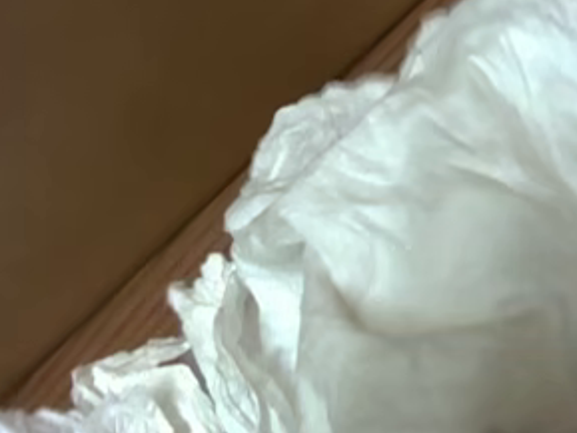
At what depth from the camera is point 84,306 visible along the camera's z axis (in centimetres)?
40.0

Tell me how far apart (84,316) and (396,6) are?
0.858 ft

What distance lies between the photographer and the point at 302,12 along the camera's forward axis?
13.00 inches

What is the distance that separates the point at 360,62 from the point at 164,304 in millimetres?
184

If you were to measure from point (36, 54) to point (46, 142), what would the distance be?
46 millimetres

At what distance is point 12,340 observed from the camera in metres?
0.382

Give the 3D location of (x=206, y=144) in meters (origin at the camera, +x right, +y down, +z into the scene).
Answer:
(-0.043, -0.039, 0.360)

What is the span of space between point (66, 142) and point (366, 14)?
17.2 centimetres

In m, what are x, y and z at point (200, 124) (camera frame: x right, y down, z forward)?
(-0.044, -0.048, 0.346)

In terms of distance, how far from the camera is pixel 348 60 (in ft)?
1.240

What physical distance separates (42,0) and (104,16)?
0.026 m

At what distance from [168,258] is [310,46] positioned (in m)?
0.152

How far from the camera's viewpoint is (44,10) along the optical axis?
250 millimetres

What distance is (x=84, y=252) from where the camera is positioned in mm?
365

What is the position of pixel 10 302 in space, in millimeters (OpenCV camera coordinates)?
(-144, 45, 359)

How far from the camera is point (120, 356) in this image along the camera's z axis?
38.4cm

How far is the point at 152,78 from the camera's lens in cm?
30.4

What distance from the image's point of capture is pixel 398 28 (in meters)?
0.375
